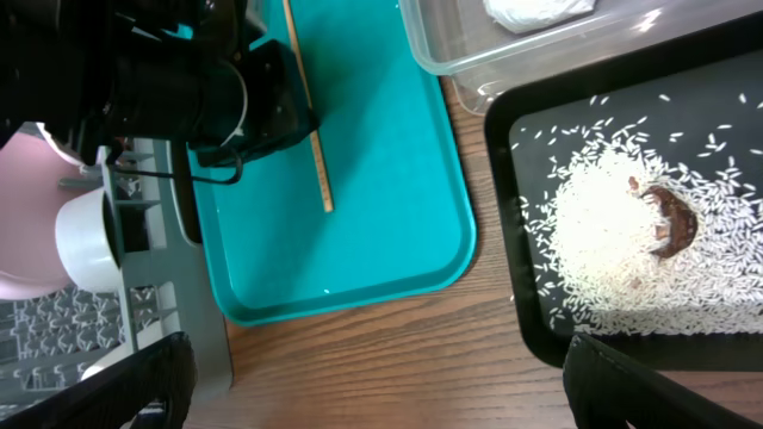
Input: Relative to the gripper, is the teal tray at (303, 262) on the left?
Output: yes
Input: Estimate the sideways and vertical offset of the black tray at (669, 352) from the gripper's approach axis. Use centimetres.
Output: right: 18.4 / down: 11.0
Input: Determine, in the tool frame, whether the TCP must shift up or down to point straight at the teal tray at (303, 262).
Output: down
